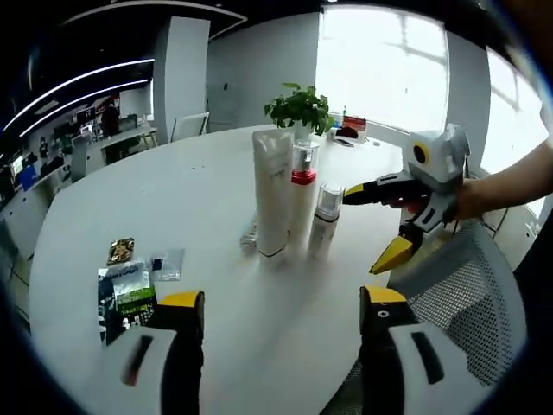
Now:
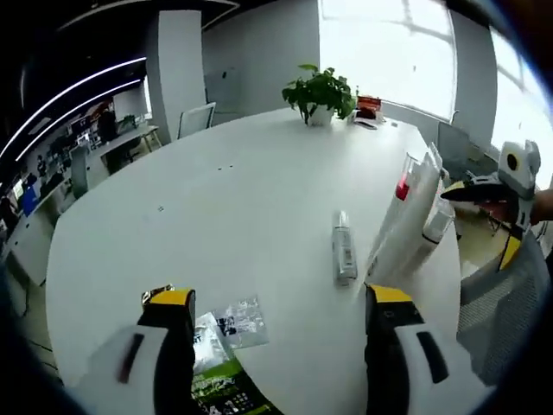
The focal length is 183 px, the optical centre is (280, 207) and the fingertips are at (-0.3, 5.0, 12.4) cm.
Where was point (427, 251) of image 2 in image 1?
[322, 229]
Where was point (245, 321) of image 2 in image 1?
[170, 263]
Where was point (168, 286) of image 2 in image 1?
[130, 238]
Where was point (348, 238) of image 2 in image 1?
[257, 216]
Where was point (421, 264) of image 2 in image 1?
[326, 243]
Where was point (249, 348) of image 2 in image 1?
[164, 282]
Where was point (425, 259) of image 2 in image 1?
[326, 238]
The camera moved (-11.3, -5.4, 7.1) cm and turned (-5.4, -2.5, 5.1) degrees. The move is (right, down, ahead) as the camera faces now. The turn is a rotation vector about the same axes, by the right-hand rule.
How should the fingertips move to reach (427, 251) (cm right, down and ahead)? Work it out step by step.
Same point in image 1: (322, 229)
Lens distortion: too large to triangulate
Depth ≈ 16.2 cm
Right of the camera ≈ 17.8 cm
Down from the camera ≈ 5.3 cm
Offset = (right, down, depth) − fingertips = (17.8, 5.3, 16.2) − (-0.3, 5.0, 12.4) = (18.1, 0.3, 3.8) cm
Between the fingers? no
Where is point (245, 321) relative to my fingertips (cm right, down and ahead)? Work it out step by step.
Same point in image 1: (170, 263)
Lens distortion: large, but it mostly cancels out here
Without the rotation = (170, 263) rotated by (5.4, 2.5, -5.1) degrees = (188, 252)
Parallax in y = 252 − 321 = -69 px
Pixels from centre = 252 − 207 = 45 px
Depth = (focal length × move down − pixels from centre × move ahead) ÷ parallax = (183 × (-5.4) − 45 × 7.1) ÷ (-69) = (-988.2 − 319.5) ÷ (-69) = -1307.7 ÷ (-69) = 19.0 cm
Right of the camera ≈ -4.2 cm
Down from the camera ≈ 14.0 cm
Offset = (right, down, depth) − fingertips = (-4.2, 14.0, 19.0) − (-0.3, 5.0, 12.4) = (-3.9, 9.0, 6.6) cm
Between the fingers? no
